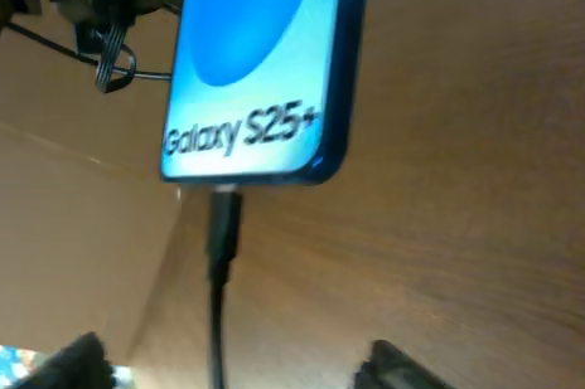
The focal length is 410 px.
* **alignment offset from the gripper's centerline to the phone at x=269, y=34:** 0.8 cm right / 6.8 cm up
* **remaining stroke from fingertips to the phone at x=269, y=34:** 4.0 cm
